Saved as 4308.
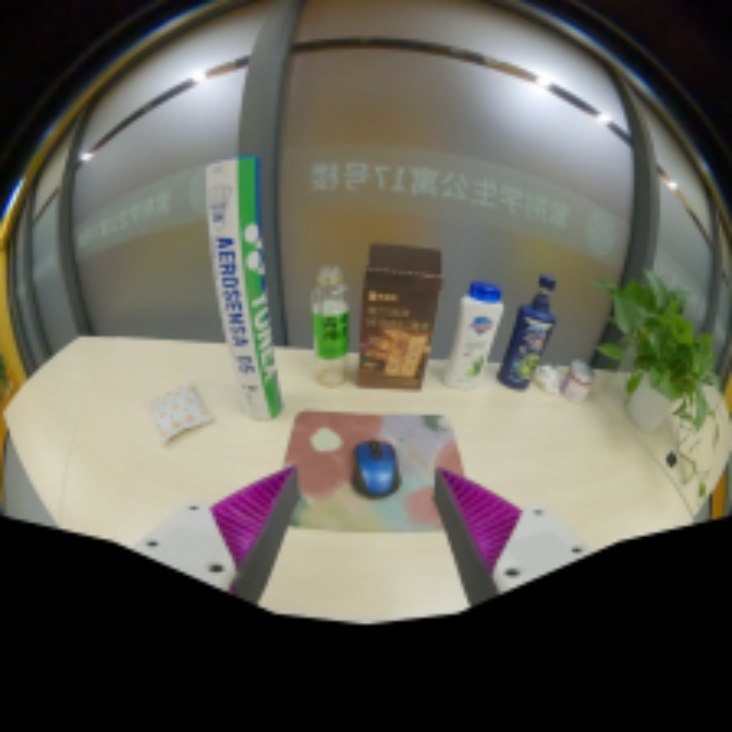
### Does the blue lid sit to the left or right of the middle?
right

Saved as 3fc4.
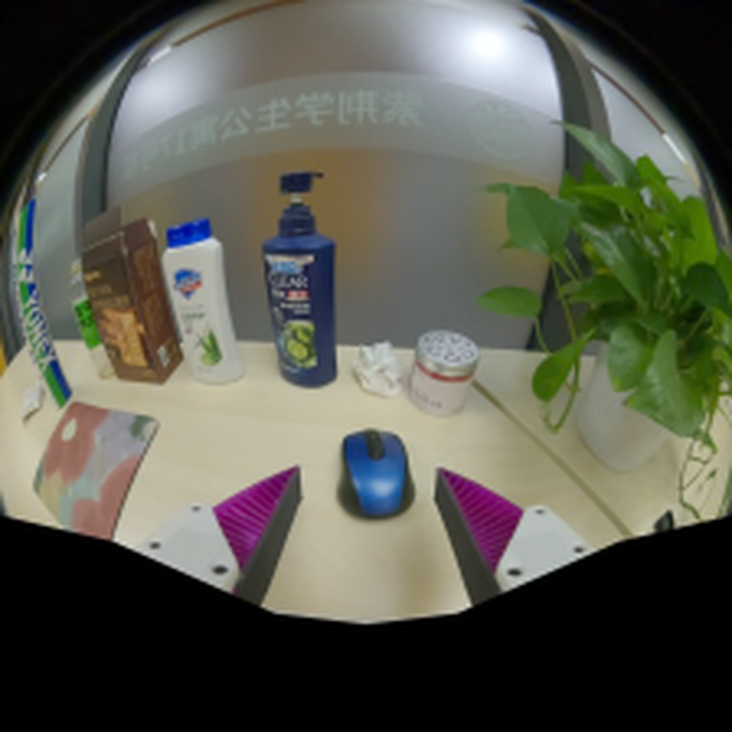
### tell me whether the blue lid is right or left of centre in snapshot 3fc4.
left

